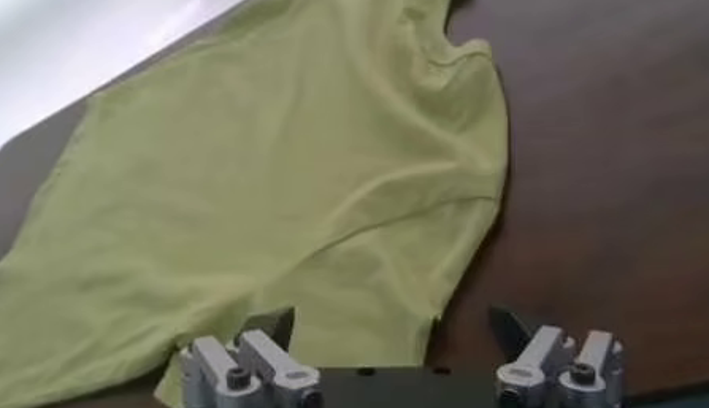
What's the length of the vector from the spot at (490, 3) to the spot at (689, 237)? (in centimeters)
Roughly 23.1 cm.
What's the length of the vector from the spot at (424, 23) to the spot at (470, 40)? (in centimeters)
Roughly 5.6 cm.
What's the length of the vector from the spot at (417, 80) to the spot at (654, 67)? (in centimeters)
Roughly 14.3 cm.
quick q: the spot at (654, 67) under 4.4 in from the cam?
No
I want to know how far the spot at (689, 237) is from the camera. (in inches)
Approximately 8.1 in.
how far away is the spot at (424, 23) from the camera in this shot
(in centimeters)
Roughly 39.4 cm.
